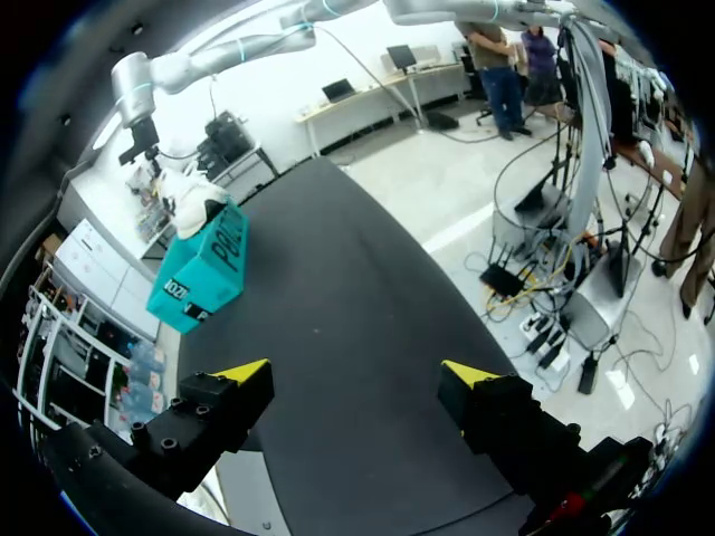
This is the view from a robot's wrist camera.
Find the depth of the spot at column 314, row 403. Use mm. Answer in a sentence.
The z-distance from the camera to the spot at column 314, row 403 is 315 mm.
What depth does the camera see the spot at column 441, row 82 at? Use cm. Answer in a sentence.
The camera sees the spot at column 441, row 82 at a depth of 263.4 cm.
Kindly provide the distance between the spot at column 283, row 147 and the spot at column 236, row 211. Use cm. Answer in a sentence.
Between the spot at column 283, row 147 and the spot at column 236, row 211, the distance is 253.3 cm.
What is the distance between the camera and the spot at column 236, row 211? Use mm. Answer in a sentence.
From the lens, the spot at column 236, row 211 is about 741 mm away.
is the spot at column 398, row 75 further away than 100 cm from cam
yes
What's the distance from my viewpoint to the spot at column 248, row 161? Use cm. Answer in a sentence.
The distance between the lens and the spot at column 248, row 161 is 271.8 cm.
